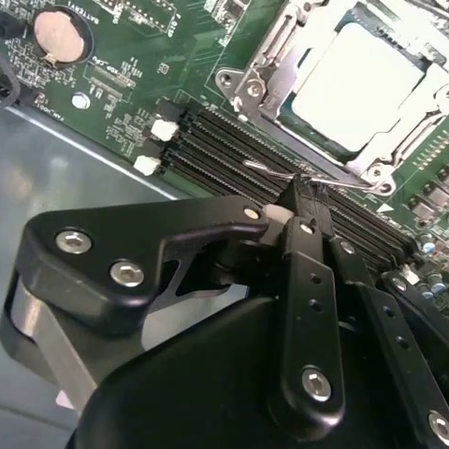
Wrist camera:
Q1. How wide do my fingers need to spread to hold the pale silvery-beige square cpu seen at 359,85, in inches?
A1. 1.5

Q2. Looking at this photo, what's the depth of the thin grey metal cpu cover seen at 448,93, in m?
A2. 0.158

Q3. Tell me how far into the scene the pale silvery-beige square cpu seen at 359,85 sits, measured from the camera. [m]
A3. 0.155

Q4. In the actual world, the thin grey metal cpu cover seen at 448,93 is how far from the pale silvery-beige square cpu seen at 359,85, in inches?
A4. 1.5

